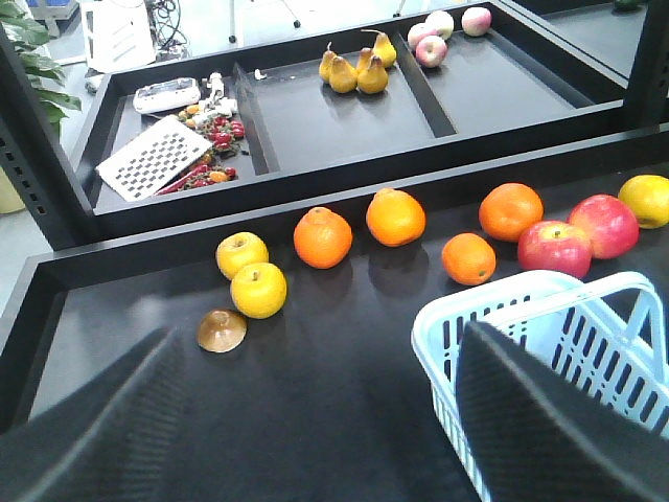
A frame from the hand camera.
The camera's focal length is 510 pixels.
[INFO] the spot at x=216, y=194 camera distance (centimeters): 92.1
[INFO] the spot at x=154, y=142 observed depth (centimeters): 114.6
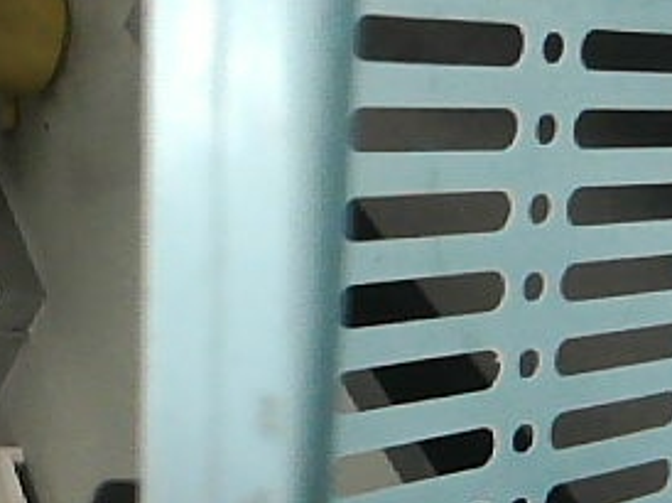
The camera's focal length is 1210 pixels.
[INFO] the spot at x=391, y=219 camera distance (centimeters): 25.7
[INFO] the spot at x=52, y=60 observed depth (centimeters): 258.1
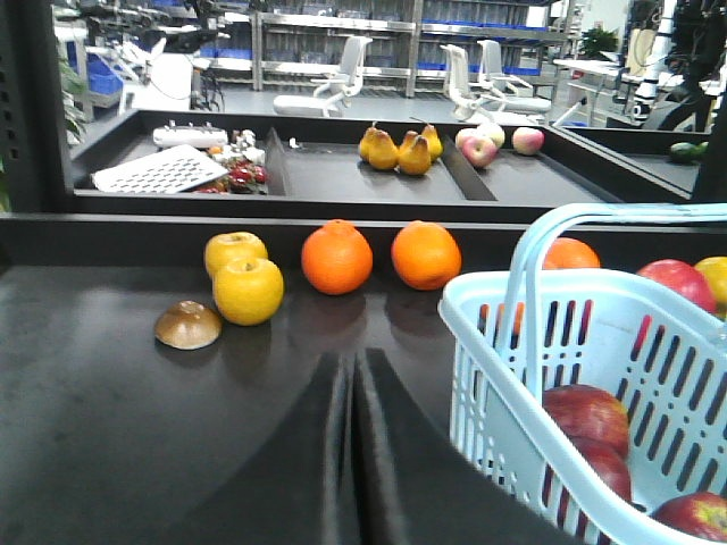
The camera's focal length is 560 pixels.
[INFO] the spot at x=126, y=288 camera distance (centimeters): 71.7
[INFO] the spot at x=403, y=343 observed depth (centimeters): 64.3
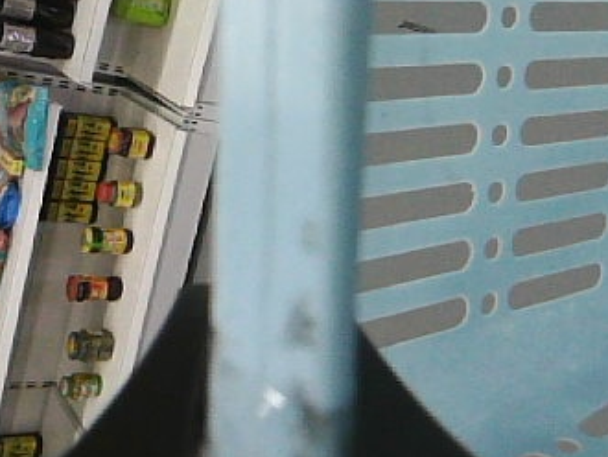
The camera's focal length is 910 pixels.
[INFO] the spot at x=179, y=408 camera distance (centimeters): 8.8
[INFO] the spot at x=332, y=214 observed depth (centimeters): 8.1
